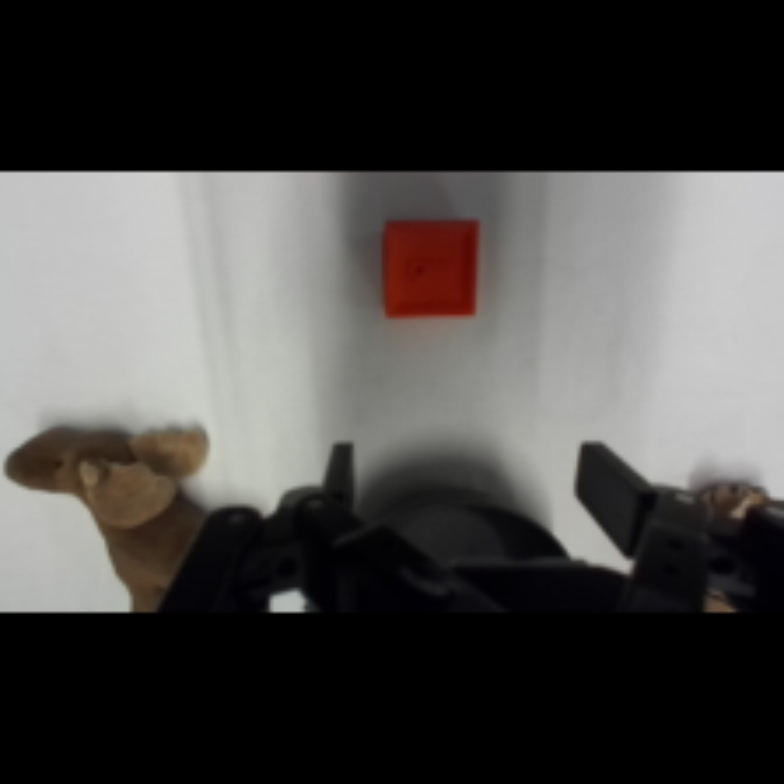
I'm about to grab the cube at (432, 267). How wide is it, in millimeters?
55 millimeters.
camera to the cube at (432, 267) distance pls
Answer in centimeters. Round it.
26 centimeters.
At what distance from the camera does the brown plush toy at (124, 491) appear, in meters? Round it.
0.28 meters.
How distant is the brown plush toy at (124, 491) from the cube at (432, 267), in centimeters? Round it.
25 centimeters.
